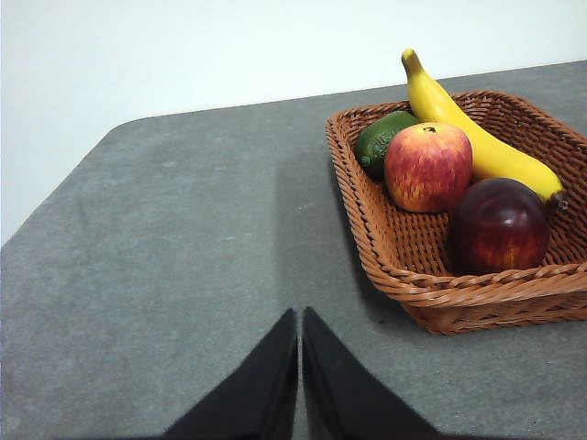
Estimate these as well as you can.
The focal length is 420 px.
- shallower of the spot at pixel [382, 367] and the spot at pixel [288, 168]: spot at pixel [382, 367]
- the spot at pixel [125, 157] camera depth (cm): 57
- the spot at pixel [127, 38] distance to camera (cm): 63
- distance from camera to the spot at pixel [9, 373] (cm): 27
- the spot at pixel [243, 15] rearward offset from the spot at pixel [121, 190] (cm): 15
